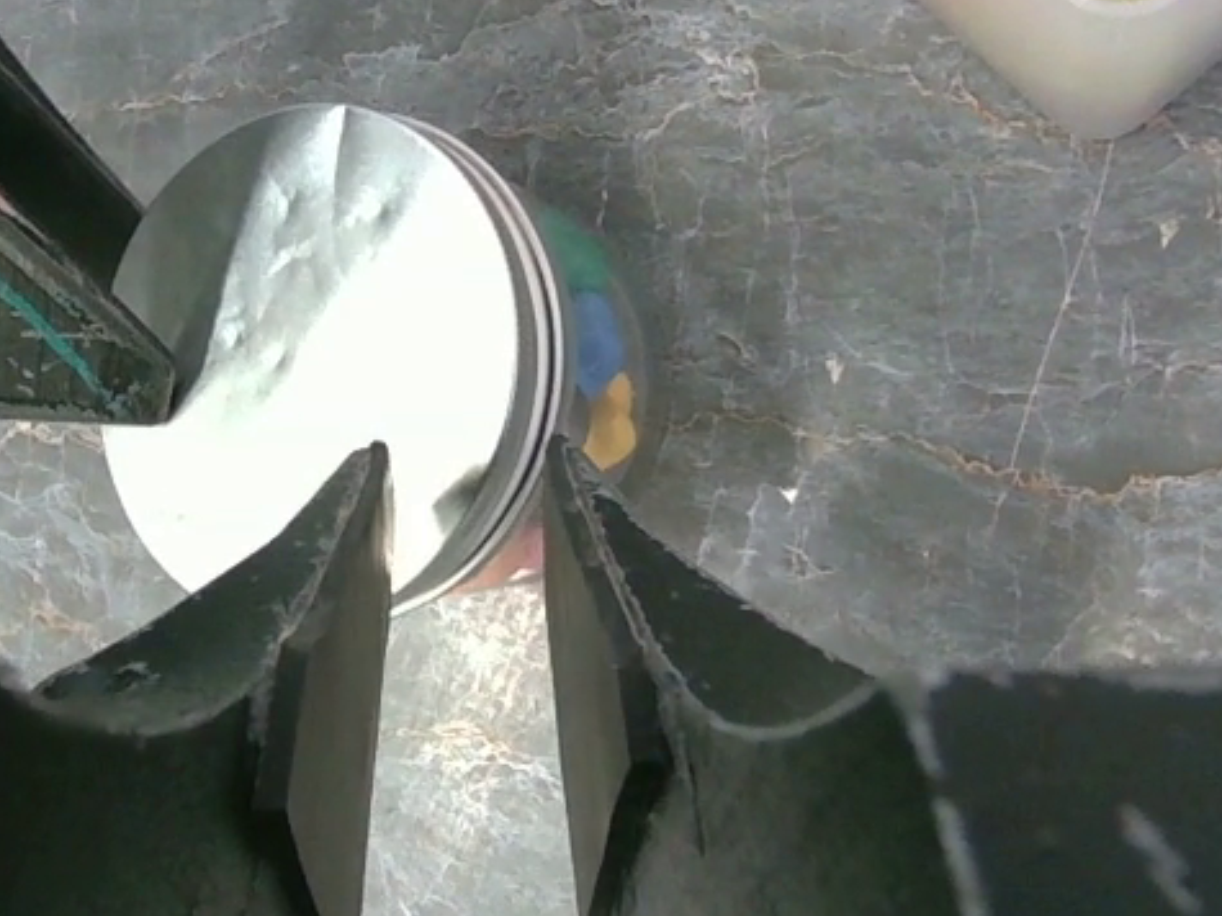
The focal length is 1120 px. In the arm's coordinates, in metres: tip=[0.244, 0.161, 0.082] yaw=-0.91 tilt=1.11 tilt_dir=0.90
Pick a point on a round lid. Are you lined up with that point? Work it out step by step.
Round lid: pixel (312, 268)
Going straight down, the gripper lands at: (495, 471)
Gap right in the image ≈ -0.030 m
Gap up in the image ≈ 0.032 m
Image right, in the arm's axes = (cos(yaw), sin(yaw)) = (cos(-0.91), sin(-0.91)) = (0.614, -0.790)
Image up, in the arm's axes = (-sin(yaw), cos(yaw)) = (0.790, 0.614)
Move = gap right × image right + gap up × image up = -0.030 × (0.614, -0.790) + 0.032 × (0.790, 0.614) = (0.007, 0.043) m
Target = tip + move = (0.244, 0.161) + (0.007, 0.043) = (0.251, 0.204) m
Length of the move = √(0.007² + 0.043²) = 0.044 m
Lined up (within 0.02 m)? 0.044 ≥ 0.02, so no
